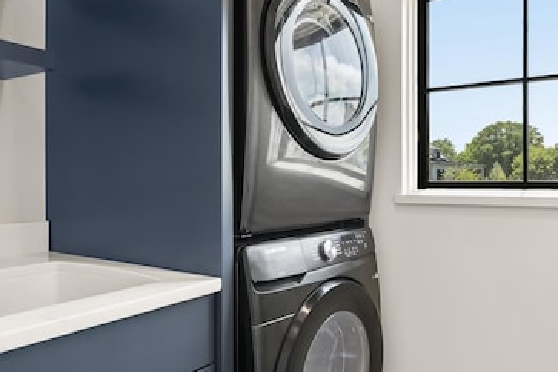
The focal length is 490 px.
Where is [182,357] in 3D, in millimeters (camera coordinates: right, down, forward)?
(-214, 391, 1152)

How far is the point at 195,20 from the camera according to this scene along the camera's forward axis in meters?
1.26

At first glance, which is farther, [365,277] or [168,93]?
[365,277]

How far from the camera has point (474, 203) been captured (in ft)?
5.42

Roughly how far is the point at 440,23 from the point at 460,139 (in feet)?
1.55

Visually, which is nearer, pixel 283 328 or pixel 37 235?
pixel 283 328

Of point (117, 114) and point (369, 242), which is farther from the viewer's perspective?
point (369, 242)

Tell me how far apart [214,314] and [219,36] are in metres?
0.68

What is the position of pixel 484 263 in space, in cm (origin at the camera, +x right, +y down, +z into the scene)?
(73, 28, 164)

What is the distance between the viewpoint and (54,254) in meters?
1.64

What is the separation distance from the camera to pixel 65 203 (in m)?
1.62

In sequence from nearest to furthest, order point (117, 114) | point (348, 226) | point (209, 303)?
point (209, 303) < point (117, 114) < point (348, 226)

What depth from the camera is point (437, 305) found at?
69.1 inches

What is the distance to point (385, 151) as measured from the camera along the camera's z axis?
6.21 feet

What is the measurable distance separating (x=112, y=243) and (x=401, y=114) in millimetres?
1115

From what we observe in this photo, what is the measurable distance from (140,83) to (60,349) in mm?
728

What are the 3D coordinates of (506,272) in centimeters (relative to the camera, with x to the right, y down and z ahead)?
(79, 30, 159)

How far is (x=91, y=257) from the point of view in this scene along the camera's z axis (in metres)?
1.54

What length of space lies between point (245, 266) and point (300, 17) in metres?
0.71

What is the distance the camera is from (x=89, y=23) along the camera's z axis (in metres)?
1.52

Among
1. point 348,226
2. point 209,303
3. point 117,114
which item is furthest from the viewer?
point 348,226

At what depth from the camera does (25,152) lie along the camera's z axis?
5.48 ft

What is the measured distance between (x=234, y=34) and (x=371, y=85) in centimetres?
59
